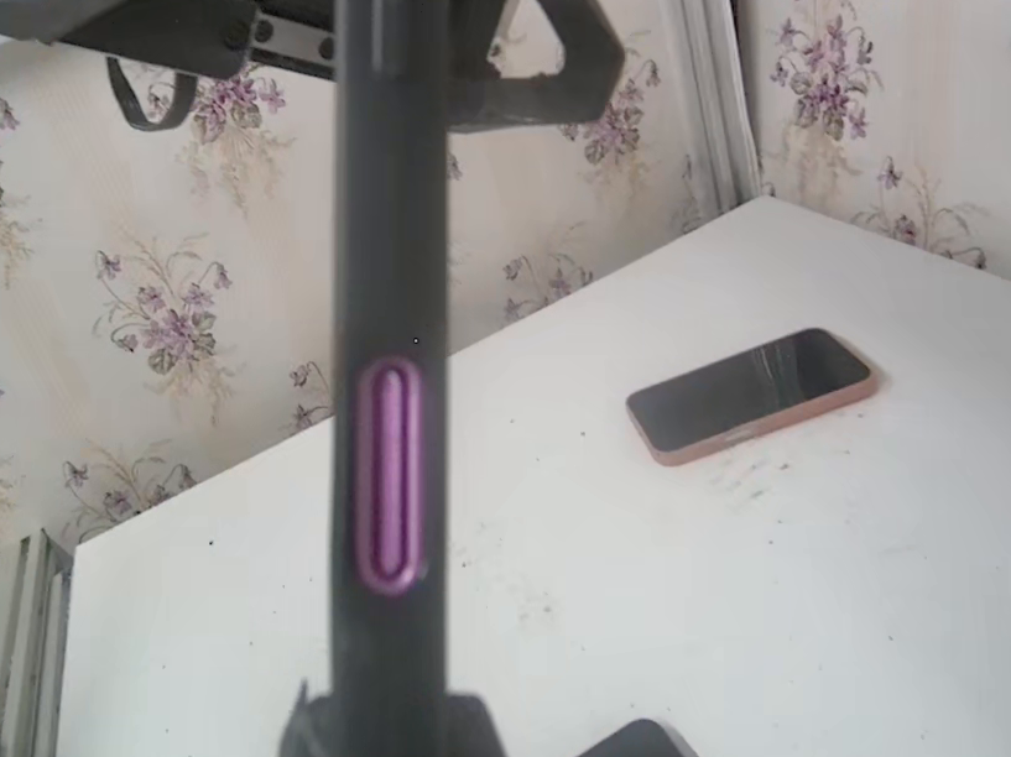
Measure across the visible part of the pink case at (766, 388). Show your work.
True size ≈ 15.2 cm
Edges: (640, 434), (859, 355)
Size in pixels = √((859 - 640)² + (434 - 355)²) = 233 px
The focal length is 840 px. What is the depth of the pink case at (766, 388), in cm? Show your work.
Distance from the camera = focal length × true size / size in pixels = 840 × 15.2 / 233 = 54.8 cm
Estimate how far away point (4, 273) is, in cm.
68.9
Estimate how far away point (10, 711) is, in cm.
56.3
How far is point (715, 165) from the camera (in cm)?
84.1
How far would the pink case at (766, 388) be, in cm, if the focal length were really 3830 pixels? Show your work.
Distance from the camera = focal length × true size / size in pixels = 3830 × 15.2 / 233 = 249.9 cm
